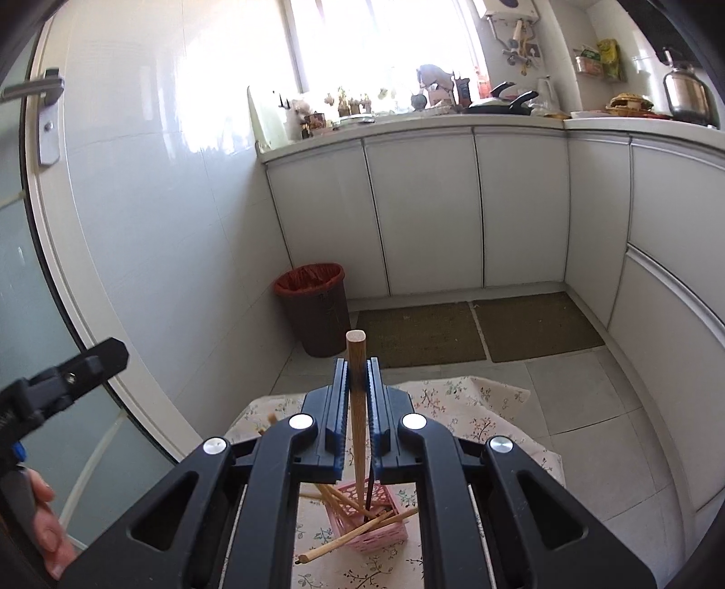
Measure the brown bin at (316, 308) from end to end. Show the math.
True span ≈ 37.0 cm
Opposite edges: (306, 264), (317, 357)
Apparent span = √((317 - 306)² + (357 - 264)²) = 94 px
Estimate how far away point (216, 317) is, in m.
0.707
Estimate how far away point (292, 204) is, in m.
1.045
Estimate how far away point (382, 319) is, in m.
1.196
